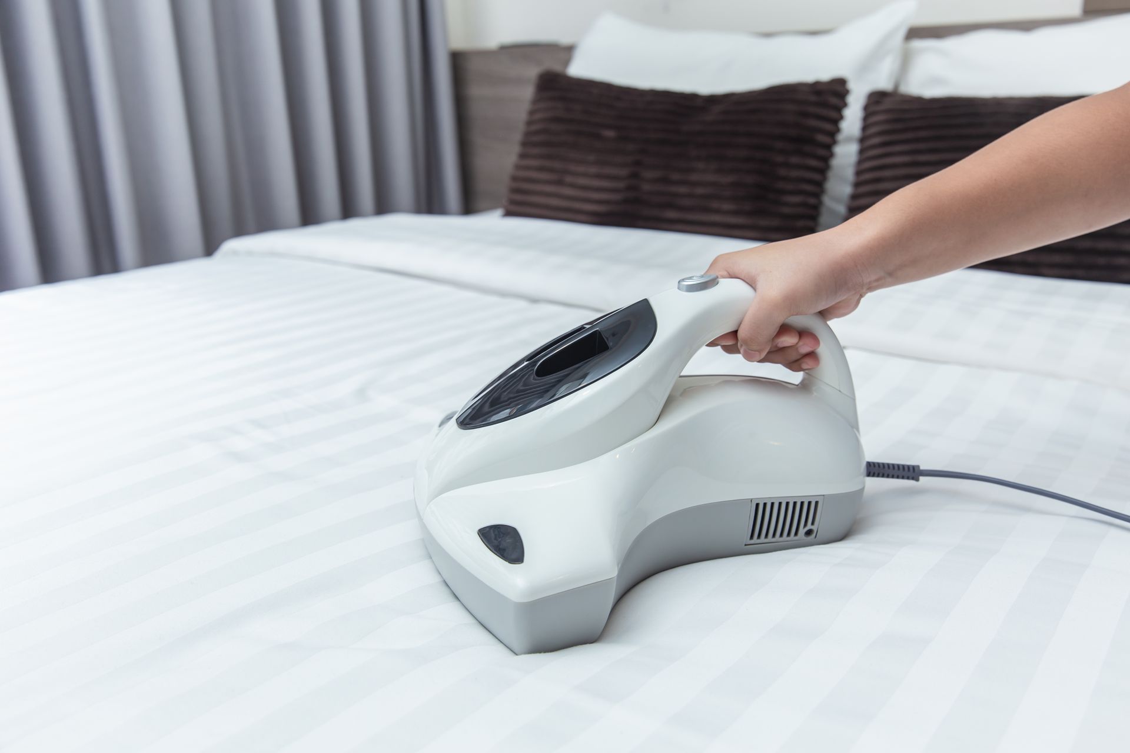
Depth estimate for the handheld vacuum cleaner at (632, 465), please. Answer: approximately 74.7cm
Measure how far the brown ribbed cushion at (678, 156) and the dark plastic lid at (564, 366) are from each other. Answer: approximately 112.2cm
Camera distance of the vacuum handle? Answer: approximately 79.0cm
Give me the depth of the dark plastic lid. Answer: approximately 79.4cm
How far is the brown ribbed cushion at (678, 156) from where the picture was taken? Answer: approximately 184.8cm
